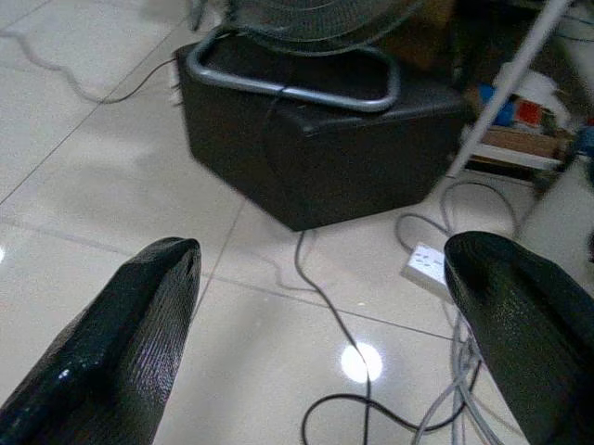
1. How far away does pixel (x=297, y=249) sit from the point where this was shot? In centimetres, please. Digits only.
89.1
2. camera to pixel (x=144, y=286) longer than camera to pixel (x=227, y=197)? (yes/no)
No
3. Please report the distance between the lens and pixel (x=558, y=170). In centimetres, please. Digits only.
100.3
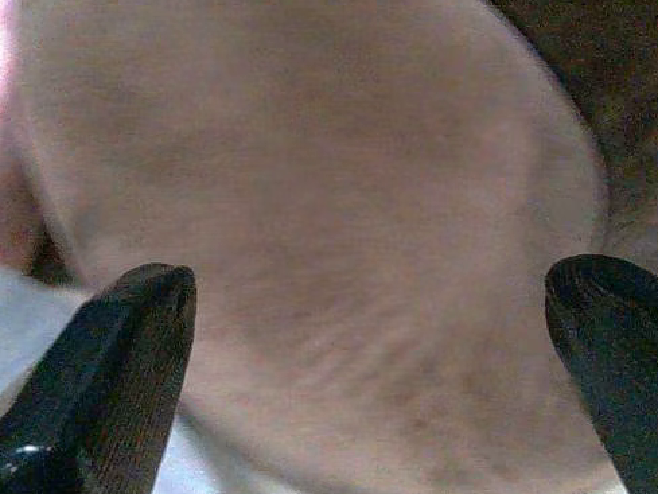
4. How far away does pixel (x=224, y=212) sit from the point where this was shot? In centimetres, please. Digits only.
42.2
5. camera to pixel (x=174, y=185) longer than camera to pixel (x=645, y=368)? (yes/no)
Yes
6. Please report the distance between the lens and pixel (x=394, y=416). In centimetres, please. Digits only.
39.9
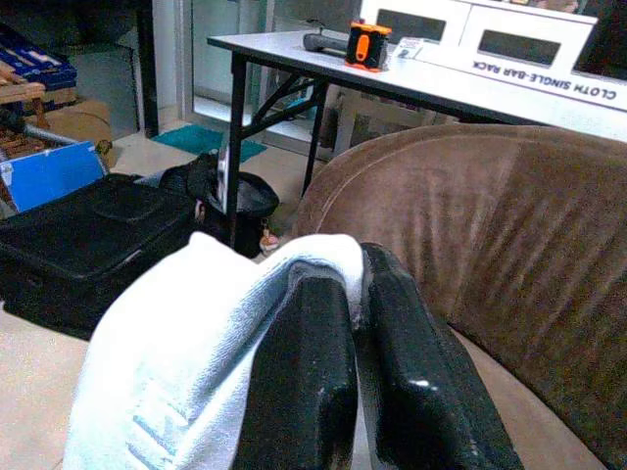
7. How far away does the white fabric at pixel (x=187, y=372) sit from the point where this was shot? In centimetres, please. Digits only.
9.5
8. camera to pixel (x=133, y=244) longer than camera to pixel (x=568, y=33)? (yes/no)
No
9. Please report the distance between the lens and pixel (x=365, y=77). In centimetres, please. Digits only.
83.6
